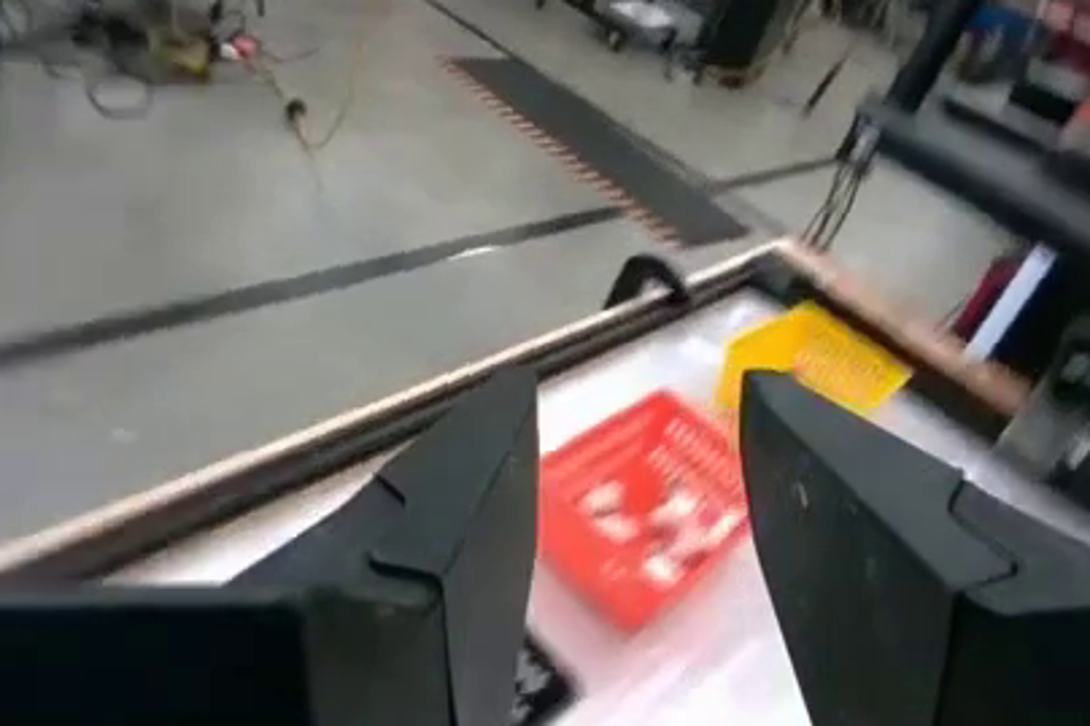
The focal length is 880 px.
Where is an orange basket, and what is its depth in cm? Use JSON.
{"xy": [654, 457], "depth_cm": 62.4}
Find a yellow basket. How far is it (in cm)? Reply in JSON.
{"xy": [805, 344], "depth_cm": 80.6}
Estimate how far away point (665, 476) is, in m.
0.614
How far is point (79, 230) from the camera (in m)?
2.016
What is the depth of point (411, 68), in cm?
350.0
